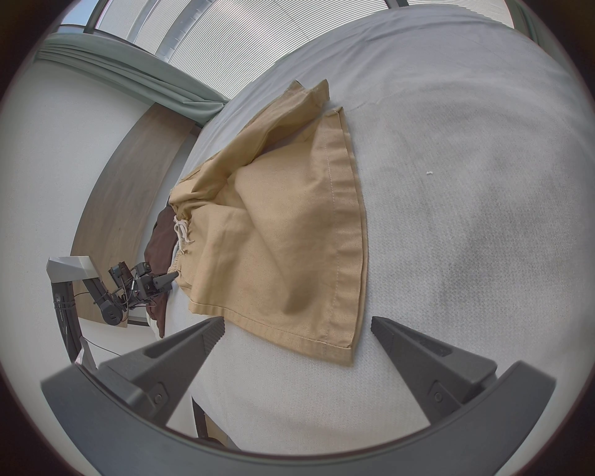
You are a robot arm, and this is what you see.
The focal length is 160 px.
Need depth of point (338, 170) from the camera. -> Close to 12.8 cm.
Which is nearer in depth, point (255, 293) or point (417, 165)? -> It's point (417, 165).
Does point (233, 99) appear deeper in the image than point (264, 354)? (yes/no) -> Yes.
